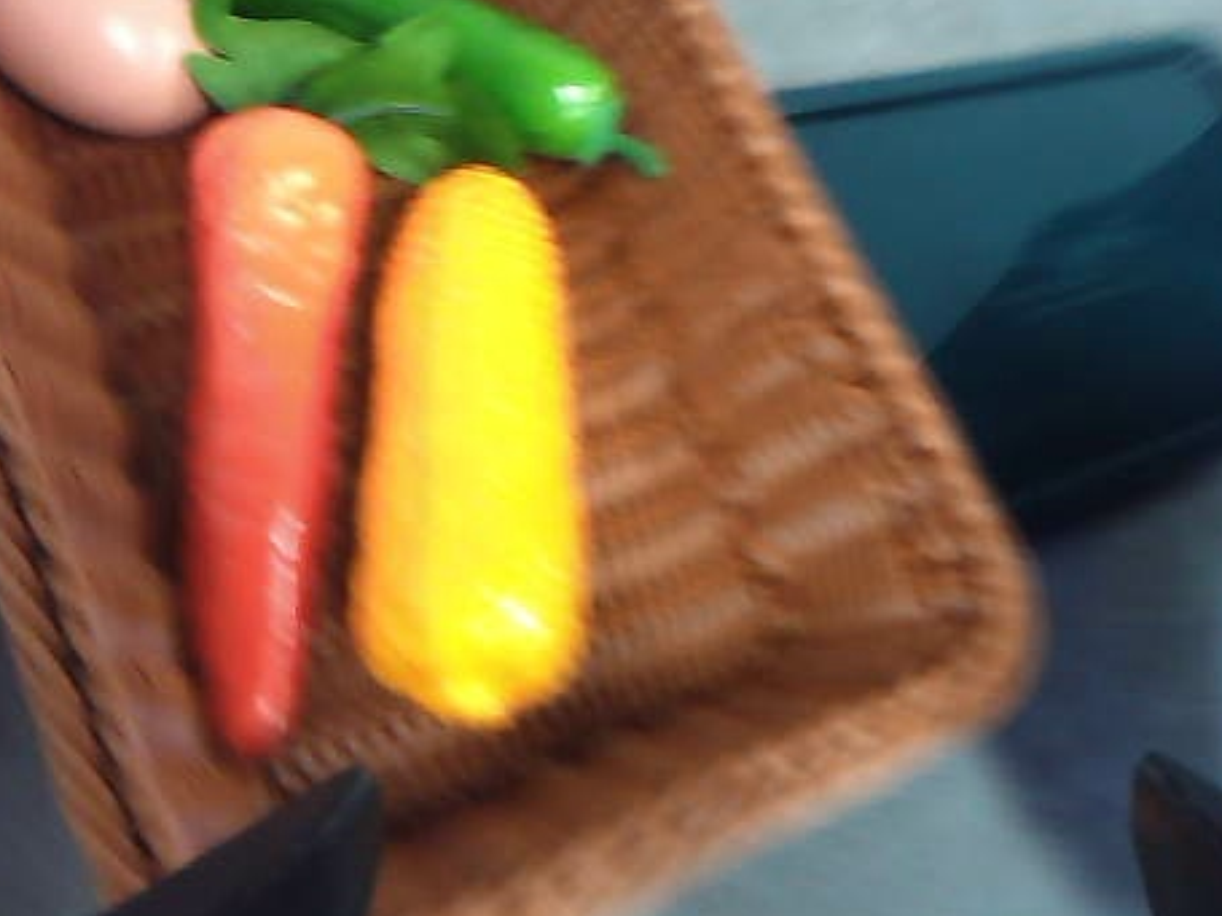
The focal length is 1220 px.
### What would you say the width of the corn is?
0.046 m

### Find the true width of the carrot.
0.033 m

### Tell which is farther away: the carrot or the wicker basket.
The wicker basket

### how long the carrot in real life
0.141 m

